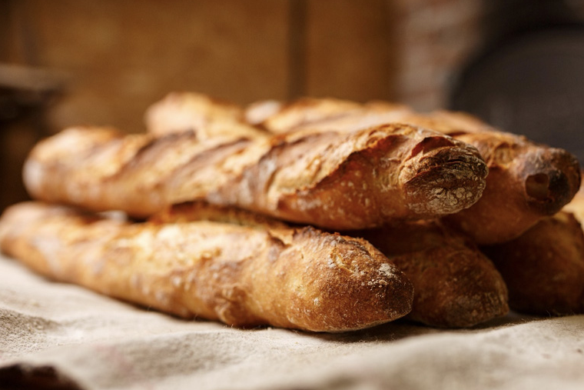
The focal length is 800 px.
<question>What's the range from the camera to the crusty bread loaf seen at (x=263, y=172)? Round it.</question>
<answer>56cm</answer>
